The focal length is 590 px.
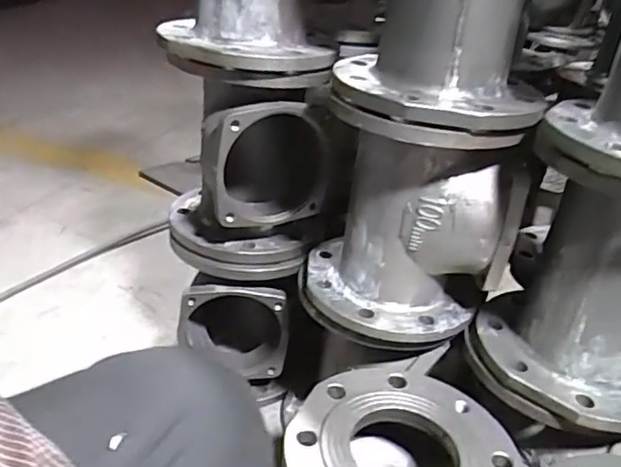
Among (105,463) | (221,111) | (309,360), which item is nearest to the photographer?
(105,463)

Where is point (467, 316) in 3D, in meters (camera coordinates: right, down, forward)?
(0.177, 0.094, 0.663)

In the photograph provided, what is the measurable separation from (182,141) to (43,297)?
2.371ft

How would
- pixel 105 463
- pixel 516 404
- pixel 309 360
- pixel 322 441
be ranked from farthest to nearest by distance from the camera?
pixel 309 360
pixel 516 404
pixel 322 441
pixel 105 463

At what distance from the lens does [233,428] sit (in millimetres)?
296

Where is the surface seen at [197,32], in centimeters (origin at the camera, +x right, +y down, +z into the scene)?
(-12.4, -22.1, 64.5)

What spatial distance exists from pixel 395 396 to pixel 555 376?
16.2 centimetres

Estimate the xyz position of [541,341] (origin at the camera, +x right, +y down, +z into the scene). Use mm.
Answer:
(233, 109, 592)

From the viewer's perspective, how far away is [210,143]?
705 mm

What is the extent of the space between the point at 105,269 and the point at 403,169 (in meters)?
0.725

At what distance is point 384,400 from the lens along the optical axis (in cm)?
57.6

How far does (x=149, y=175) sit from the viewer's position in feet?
5.041

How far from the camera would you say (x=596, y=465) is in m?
0.538

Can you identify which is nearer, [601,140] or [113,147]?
[601,140]

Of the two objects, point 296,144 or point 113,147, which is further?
point 113,147

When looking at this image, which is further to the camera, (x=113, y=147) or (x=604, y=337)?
(x=113, y=147)

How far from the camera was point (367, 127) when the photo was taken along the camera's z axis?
541 millimetres

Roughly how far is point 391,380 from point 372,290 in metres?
0.106

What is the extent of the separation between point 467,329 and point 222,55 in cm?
39.6

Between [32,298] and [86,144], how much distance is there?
0.802 meters

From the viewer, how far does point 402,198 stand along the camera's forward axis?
0.603 m

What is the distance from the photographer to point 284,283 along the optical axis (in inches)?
30.29

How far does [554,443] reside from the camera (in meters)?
0.627
